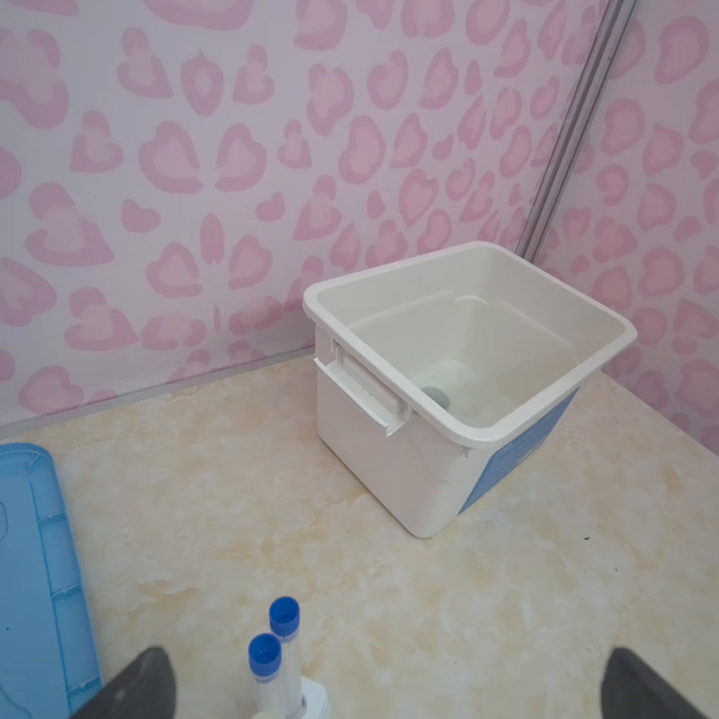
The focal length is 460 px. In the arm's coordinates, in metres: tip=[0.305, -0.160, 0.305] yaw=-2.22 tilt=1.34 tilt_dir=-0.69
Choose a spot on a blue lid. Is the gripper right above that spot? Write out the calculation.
Blue lid: at (283, 612)
Spot straight below the gripper: below the picture
Error right in the picture ≈ -0.024 m
Error up in the picture ≈ 0.078 m
Picture right, in the arm's axes = (cos(yaw), sin(yaw)) = (cos(-2.22), sin(-2.22)) = (-0.605, -0.797)
Picture up, in the arm's axes = (-sin(yaw), cos(yaw)) = (0.797, -0.605)
Move = error right × picture right + error up × picture up = -0.024 × (-0.605, -0.797) + 0.078 × (0.797, -0.605) = (0.077, -0.028) m
New position = tip + move = (0.305, -0.160) + (0.077, -0.028) = (0.382, -0.188) m
Distance to move = √(0.077² + (-0.028)²) = 0.082 m
Lined up (within 0.02 m)? 0.082 ≥ 0.02, so no
